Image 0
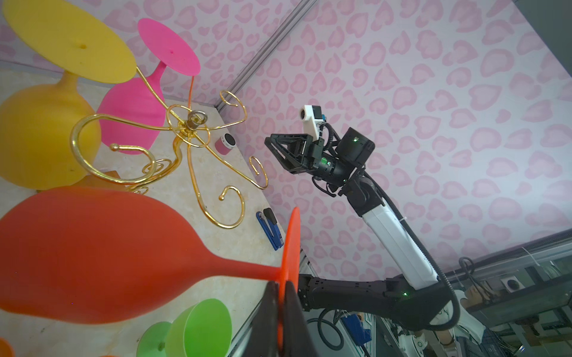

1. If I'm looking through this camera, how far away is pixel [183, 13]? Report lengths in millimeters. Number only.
545
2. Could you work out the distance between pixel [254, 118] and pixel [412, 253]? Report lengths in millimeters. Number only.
760
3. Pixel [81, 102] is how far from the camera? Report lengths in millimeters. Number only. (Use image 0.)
207
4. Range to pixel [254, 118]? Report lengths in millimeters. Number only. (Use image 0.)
922
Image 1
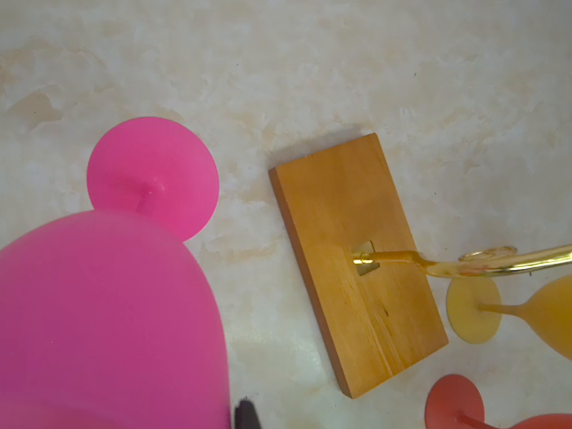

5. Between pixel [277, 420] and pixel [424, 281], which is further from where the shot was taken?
pixel [424, 281]
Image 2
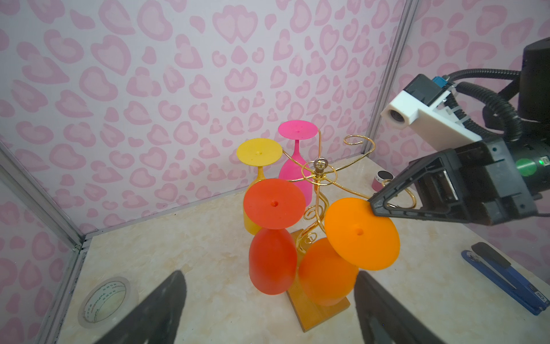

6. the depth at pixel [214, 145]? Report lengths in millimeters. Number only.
658
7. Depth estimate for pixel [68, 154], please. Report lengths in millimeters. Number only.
509
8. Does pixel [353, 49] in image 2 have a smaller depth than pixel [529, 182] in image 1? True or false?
False.
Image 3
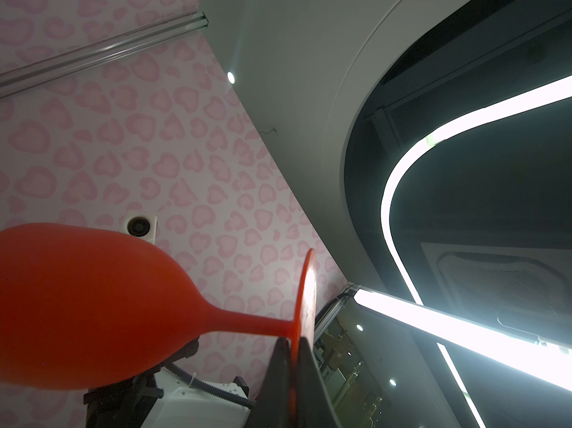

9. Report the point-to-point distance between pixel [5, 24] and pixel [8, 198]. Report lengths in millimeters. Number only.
330
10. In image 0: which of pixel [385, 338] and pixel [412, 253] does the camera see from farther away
pixel [385, 338]
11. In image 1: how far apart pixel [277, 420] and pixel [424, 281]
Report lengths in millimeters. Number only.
192
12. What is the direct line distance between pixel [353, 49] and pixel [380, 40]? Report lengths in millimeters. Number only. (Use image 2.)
118
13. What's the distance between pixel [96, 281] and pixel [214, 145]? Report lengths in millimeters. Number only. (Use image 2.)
469
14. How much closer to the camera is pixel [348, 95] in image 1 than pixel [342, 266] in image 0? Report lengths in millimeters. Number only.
420
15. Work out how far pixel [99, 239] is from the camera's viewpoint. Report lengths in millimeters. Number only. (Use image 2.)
599
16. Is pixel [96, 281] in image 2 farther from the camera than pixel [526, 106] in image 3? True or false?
False.
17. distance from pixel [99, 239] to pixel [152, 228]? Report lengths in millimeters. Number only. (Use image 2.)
155
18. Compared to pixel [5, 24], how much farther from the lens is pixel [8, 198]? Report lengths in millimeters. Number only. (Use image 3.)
102
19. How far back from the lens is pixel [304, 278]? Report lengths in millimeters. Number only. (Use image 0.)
569
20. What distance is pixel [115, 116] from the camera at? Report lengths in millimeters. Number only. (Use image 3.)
647
